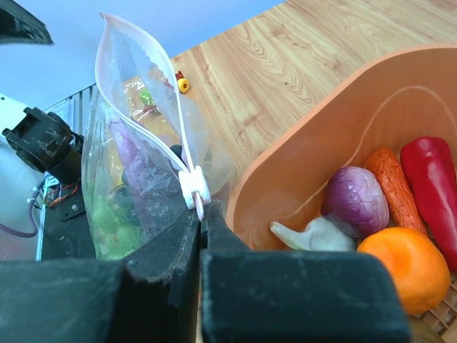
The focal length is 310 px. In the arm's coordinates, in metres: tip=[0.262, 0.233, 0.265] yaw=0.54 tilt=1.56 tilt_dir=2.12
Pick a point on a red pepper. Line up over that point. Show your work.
Red pepper: pixel (427, 164)
Where the gripper would land: (278, 322)
Gap right in the picture ≈ 0.177 m
Gap up in the picture ≈ 0.121 m
Picture right, in the arm's axes = (cos(yaw), sin(yaw)) = (cos(0.54), sin(0.54)) = (0.858, 0.514)
Picture up, in the arm's axes = (-sin(yaw), cos(yaw)) = (-0.514, 0.858)
Move = gap right · picture right + gap up · picture up = 0.177 · (0.858, 0.514) + 0.121 · (-0.514, 0.858) = (0.090, 0.195) m
New position = tip + move = (0.262, 0.233) + (0.090, 0.195) = (0.352, 0.428) m
Distance to move = √(0.090² + 0.195²) = 0.215 m
Lined up to begin with (within 0.02 m)? 0.215 ≥ 0.02, so no
